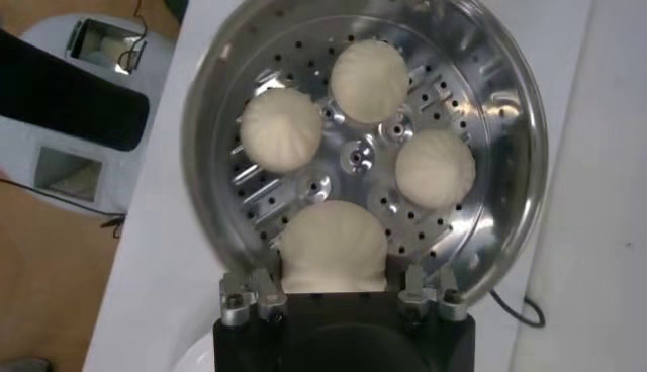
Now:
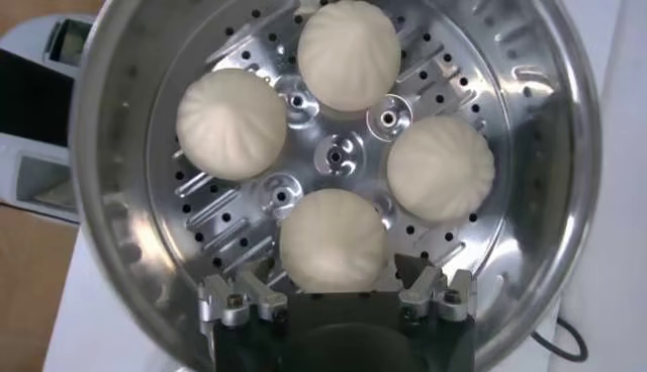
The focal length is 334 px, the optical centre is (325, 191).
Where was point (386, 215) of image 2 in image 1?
[393, 203]
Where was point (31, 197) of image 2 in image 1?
[47, 185]
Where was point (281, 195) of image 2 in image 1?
[314, 185]
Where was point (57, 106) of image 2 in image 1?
[81, 101]
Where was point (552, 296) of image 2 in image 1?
[511, 260]
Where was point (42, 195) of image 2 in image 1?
[58, 184]
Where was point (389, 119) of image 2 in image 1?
[398, 130]
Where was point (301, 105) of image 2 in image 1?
[331, 117]
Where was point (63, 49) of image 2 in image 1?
[83, 46]
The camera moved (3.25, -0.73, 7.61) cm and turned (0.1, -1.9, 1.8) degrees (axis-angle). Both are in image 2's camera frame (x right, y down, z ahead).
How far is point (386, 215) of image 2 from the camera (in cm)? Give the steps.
Same point in image 1: (393, 203)
Lens distortion: small
Without the rotation = (393, 203) rotated by (-0.1, 1.9, -1.8) degrees = (405, 201)
Parallax in x = 405 - 386 = 19 px
Pixels from centre = 405 - 325 = 80 px
Depth = (focal length * move right - pixels from centre * move ahead) / parallax = (334 * 3.25 - 80 * 7.61) / 19 = (1085.5 - 608.8) / 19 = 476.7 / 19 = 25.1 cm
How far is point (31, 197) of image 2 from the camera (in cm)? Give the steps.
Same point in image 1: (47, 185)
Lens distortion: small
Without the rotation = (47, 185) rotated by (-0.1, 1.9, -1.8) degrees = (65, 194)
Parallax in x = 65 - 31 = 34 px
Pixels from centre = 65 - 325 = -260 px
Depth = (focal length * move right - pixels from centre * move ahead) / parallax = (334 * 3.25 - (-260) * 7.61) / 34 = (1085.5 - (-1978.6)) / 34 = 3064.1 / 34 = 90.1 cm
